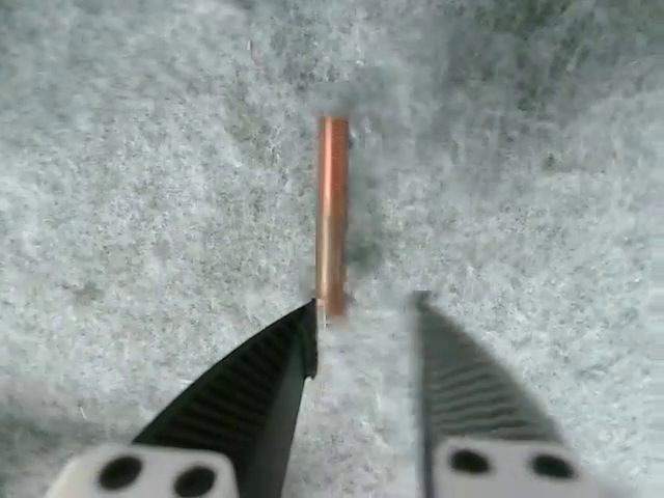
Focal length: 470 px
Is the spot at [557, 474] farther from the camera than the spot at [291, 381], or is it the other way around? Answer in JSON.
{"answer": "spot at [291, 381]"}
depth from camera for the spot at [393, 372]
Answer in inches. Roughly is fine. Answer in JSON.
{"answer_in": 8}
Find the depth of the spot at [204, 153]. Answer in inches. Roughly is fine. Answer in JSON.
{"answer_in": 6}
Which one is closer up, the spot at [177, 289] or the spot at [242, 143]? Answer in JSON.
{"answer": "spot at [242, 143]"}
